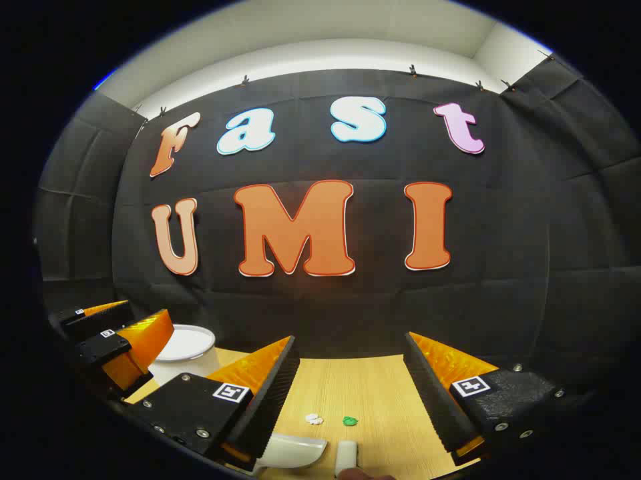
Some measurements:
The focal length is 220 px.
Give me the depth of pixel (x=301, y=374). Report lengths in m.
0.540 m

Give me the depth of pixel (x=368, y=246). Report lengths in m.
0.553 m

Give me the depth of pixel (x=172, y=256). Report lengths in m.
0.588 m

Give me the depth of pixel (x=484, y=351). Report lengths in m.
0.518 m

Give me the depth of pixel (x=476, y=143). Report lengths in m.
0.494 m

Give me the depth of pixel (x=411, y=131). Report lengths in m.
0.516 m

